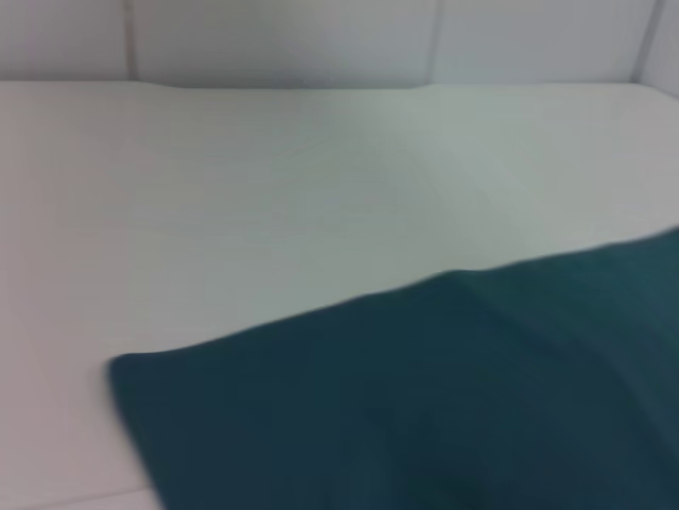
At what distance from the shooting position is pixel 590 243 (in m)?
0.548

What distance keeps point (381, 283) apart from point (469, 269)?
0.076 meters

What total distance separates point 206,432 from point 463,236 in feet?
0.940

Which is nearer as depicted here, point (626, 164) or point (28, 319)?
point (28, 319)

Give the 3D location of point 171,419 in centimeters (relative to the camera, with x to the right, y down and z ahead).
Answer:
(-8.3, 8.3, 33.3)

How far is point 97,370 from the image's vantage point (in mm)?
361

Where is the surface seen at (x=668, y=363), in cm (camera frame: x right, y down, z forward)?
(21.7, 6.8, 42.1)

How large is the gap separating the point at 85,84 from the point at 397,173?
0.371 metres

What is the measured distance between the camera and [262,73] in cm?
78.4

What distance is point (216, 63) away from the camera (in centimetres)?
76.0

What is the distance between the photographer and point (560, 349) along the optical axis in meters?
0.421

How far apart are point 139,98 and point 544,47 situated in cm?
54.5

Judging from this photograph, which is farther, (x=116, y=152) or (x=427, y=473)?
(x=116, y=152)

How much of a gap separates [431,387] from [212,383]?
12.5 centimetres

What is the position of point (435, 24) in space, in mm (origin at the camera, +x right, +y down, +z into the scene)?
(130, -295, 821)

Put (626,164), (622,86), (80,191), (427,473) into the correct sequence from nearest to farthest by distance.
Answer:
(427,473), (80,191), (626,164), (622,86)

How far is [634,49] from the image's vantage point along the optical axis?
37.22 inches

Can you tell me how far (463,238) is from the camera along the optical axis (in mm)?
530

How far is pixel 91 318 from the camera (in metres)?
0.393

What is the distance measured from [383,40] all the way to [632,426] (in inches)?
22.98

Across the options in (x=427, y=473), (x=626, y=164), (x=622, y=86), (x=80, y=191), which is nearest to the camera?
(x=427, y=473)

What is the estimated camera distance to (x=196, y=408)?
1.119 ft

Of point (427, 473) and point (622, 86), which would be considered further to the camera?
point (622, 86)
